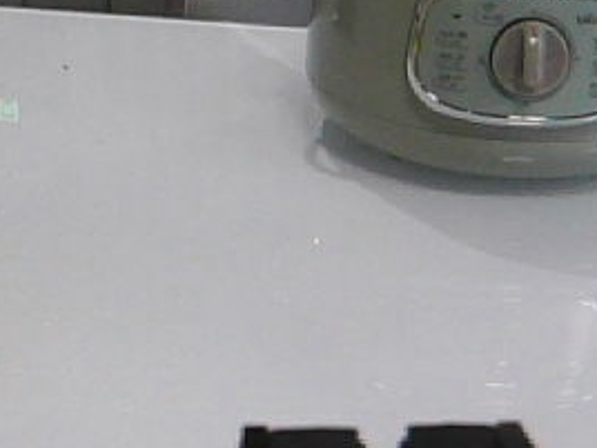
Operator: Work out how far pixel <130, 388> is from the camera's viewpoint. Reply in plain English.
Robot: In camera coordinates, pixel <130, 388> has a depth of 43.9cm.
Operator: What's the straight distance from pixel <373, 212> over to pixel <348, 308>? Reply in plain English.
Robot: Taking depth into account, pixel <373, 212> and pixel <348, 308> are 10.1cm apart.
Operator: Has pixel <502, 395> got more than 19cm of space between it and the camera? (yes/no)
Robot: yes
